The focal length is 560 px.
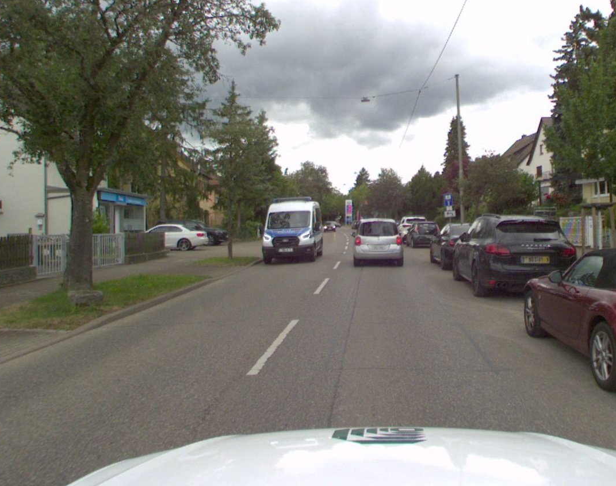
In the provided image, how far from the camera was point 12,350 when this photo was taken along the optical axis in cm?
779

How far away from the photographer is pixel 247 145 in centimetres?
2194

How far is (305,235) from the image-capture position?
21825 mm

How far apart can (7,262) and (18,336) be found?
7.04m

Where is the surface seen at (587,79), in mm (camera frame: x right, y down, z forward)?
(6637, -3812, 12329)

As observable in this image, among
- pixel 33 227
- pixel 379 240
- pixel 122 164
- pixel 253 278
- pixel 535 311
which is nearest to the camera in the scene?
pixel 535 311

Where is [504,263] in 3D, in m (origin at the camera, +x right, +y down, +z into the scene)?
(3.65, 0.37, 9.95)

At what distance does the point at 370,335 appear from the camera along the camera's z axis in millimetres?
7247

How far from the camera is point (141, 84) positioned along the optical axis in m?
12.0

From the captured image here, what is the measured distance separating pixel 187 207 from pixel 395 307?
1713 inches

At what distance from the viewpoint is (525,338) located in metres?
6.91

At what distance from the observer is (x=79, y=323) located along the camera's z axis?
9431 mm

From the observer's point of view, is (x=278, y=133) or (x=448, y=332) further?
(x=278, y=133)

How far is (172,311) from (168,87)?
5.75 meters

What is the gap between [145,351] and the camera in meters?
7.23

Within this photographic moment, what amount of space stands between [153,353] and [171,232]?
2380 centimetres

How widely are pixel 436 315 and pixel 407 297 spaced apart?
1874 millimetres

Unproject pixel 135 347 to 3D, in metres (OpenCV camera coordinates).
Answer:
(-2.17, 1.33, 7.61)

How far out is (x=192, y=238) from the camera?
30289 millimetres

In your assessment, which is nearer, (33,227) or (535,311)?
(535,311)

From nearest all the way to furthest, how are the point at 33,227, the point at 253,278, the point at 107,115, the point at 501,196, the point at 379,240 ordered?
the point at 107,115
the point at 253,278
the point at 379,240
the point at 33,227
the point at 501,196

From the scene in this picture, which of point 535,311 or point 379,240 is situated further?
point 379,240

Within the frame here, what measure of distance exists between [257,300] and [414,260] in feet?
32.8
